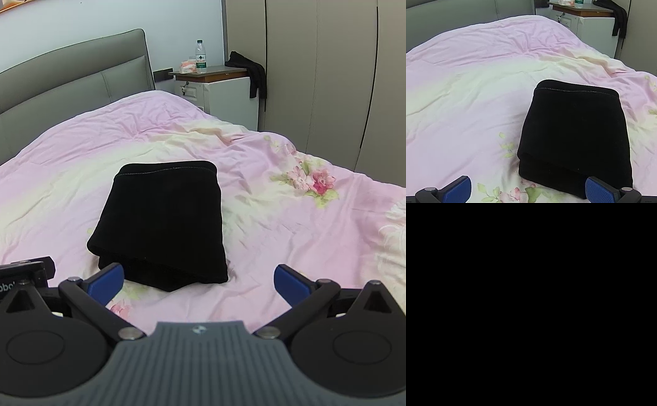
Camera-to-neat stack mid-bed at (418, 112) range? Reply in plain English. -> Estimated at 22.3 in.
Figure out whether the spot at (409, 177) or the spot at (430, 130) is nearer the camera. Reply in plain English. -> The spot at (409, 177) is nearer.
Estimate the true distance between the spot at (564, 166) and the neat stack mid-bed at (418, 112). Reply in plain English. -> That's roughly 18.5 in.
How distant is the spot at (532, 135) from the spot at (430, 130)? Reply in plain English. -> 11.8 in
